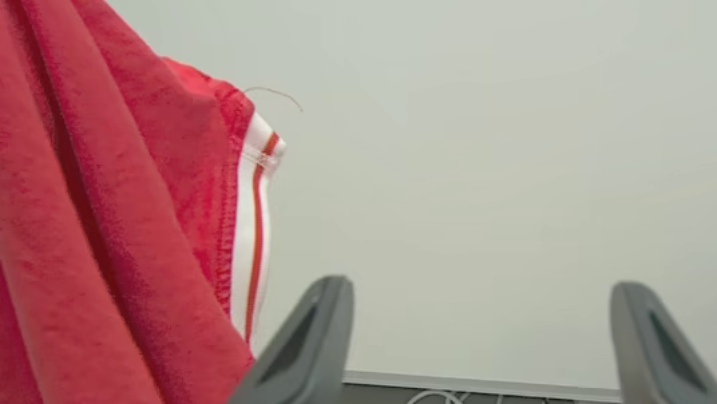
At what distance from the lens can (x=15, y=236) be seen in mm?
157

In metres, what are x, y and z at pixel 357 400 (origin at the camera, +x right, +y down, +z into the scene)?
(-0.003, 0.291, 0.957)

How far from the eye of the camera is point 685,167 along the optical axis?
2.101 feet

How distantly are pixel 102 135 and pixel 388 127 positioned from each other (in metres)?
0.59

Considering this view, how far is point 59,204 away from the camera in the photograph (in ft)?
0.53

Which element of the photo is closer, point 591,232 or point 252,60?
point 591,232

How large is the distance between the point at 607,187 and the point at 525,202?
0.305 ft

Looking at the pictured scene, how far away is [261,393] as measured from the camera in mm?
85

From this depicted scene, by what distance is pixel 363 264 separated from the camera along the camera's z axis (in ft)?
2.70

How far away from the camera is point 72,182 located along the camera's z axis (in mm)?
173

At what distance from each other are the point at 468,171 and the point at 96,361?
0.61 meters

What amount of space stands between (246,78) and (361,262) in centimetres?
24.9

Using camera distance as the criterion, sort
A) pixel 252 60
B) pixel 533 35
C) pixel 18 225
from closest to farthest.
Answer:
1. pixel 18 225
2. pixel 533 35
3. pixel 252 60

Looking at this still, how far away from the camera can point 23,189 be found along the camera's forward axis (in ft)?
0.52

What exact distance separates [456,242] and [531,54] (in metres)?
0.23

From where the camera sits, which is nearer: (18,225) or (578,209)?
(18,225)

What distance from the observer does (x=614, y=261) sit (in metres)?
0.70

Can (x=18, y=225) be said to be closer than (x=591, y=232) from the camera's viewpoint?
Yes

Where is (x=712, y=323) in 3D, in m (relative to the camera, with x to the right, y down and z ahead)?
(0.402, 0.137, 0.686)

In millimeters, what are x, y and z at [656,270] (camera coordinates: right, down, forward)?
(330, 75, 688)

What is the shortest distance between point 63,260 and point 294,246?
695mm

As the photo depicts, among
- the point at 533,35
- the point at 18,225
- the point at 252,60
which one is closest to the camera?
the point at 18,225

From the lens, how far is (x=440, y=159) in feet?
2.42
